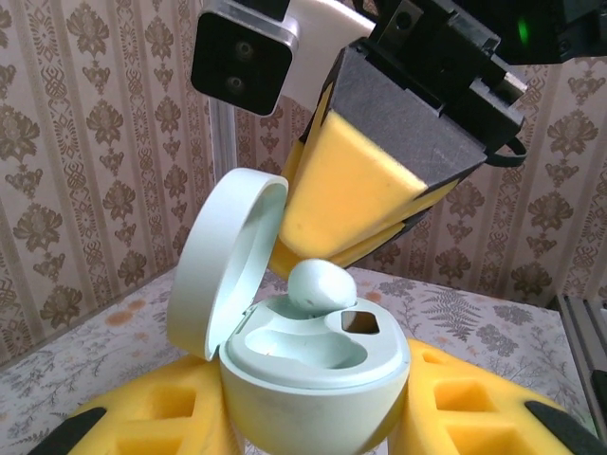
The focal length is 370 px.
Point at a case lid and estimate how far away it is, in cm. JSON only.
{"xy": [229, 246], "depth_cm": 6.1}
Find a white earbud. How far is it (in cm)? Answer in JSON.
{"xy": [321, 288], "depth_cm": 8.5}
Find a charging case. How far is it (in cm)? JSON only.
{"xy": [315, 384], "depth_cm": 6.0}
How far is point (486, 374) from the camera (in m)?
0.070
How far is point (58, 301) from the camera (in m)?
0.584
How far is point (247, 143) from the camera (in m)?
0.858
